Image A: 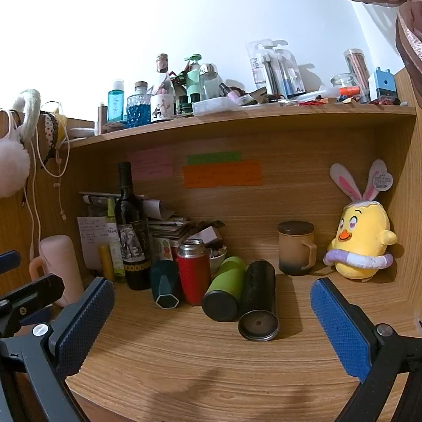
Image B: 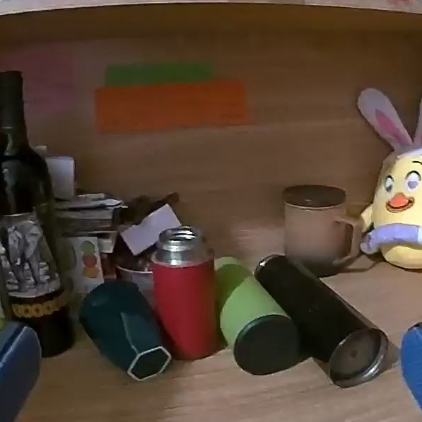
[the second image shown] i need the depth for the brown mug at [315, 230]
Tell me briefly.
It's 22.9 inches away.
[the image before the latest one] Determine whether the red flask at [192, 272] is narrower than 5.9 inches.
yes
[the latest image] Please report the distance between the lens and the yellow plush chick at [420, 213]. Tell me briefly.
I'd estimate 21.7 inches.
